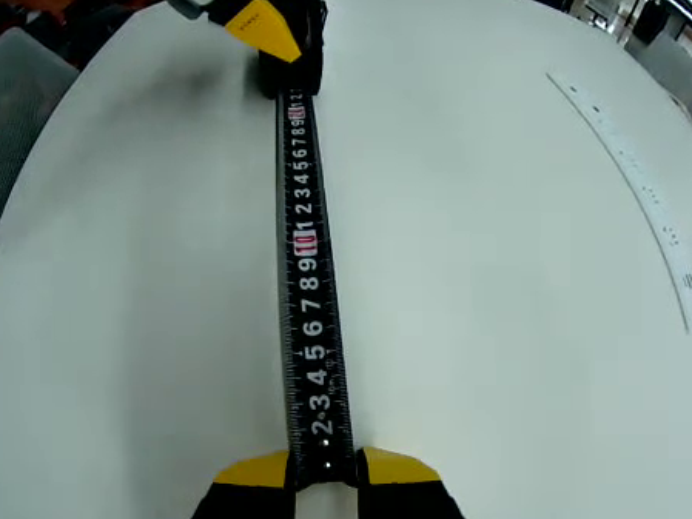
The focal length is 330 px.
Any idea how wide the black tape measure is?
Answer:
2.2 centimetres
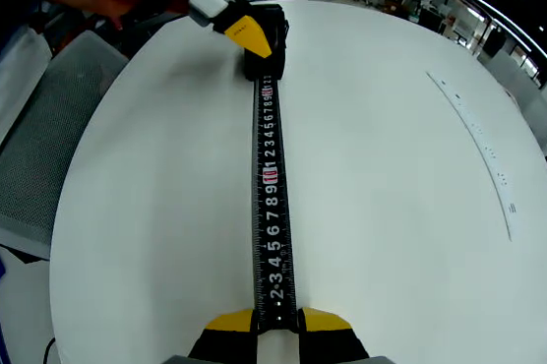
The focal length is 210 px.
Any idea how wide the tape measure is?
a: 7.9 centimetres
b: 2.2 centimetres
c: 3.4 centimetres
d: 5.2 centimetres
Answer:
b
